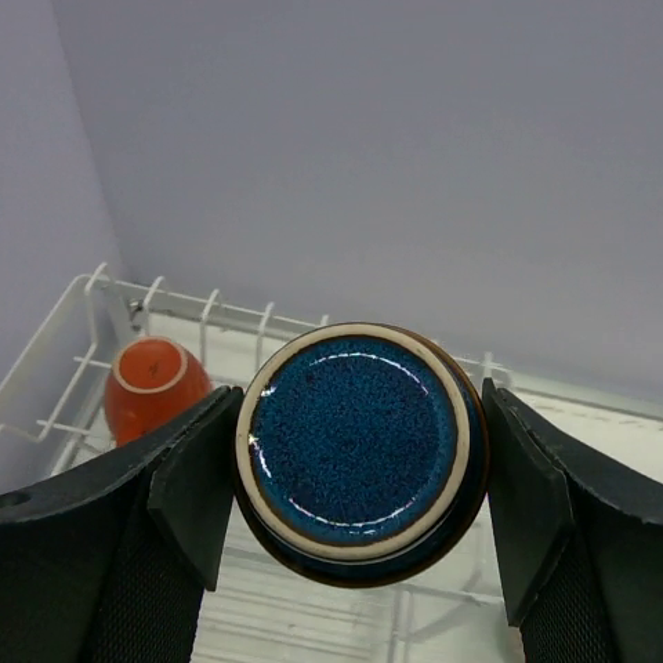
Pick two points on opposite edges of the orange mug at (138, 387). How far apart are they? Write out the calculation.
Actual span ≈ 5.4 cm
Edges: (105, 408), (192, 356)
Apparent span = sqrt((192 - 105)^2 + (408 - 356)^2) = 101 px
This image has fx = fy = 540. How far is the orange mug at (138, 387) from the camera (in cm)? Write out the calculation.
Depth = focal length * actual span / apparent span = 540 * 5.4 / 101 = 28.9 cm
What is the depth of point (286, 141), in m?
0.471
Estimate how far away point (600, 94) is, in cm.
39.7
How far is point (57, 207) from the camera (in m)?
0.475
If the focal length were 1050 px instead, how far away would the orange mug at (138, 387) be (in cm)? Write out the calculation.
Depth = focal length * actual span / apparent span = 1050 * 5.4 / 101 = 56.1 cm
